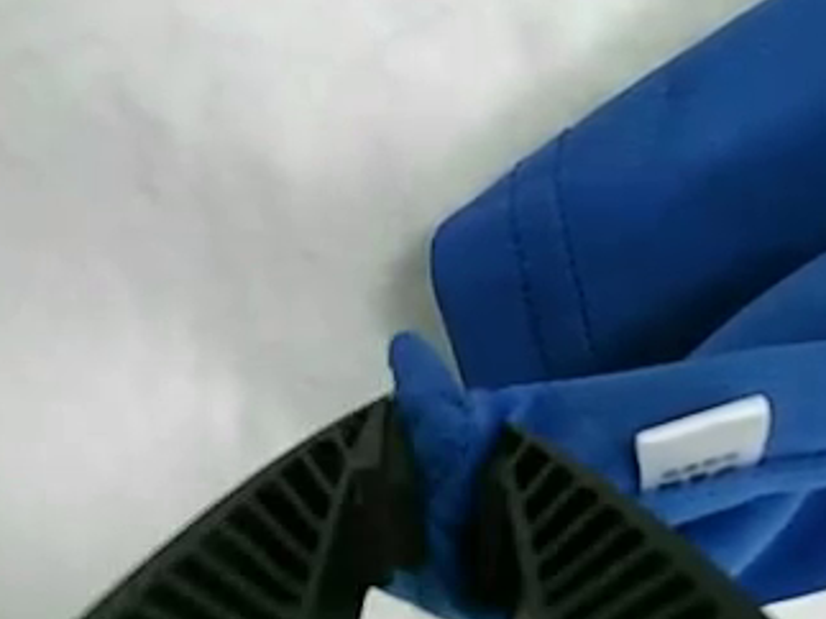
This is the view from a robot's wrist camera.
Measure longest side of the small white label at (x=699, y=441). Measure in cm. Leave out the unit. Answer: 1.7
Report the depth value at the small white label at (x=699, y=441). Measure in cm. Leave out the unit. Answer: 14.0
